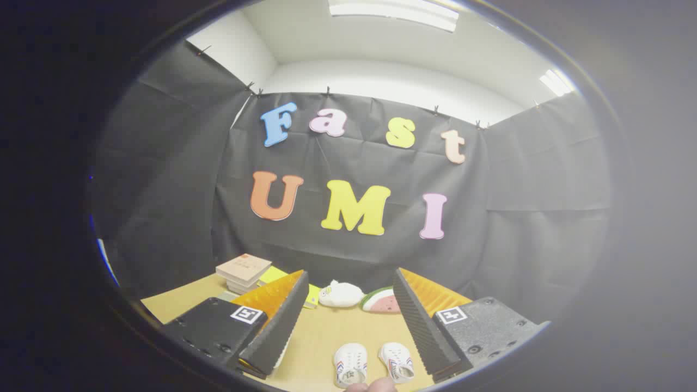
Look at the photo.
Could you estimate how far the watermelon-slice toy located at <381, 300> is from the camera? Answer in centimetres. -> Approximately 57.9 cm.
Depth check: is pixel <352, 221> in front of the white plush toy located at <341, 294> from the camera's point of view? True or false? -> False.
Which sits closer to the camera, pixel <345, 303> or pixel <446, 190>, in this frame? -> Pixel <345, 303>, I think.
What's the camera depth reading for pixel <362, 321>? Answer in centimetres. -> Its depth is about 50.0 cm.
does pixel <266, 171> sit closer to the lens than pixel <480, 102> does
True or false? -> True.
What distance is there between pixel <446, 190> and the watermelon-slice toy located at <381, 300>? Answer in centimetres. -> roughly 76.1 cm
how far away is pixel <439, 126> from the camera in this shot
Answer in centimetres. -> I'd estimate 99.5 cm.
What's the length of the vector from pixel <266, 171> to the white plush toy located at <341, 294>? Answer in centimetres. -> Roughly 84.1 cm in a straight line.
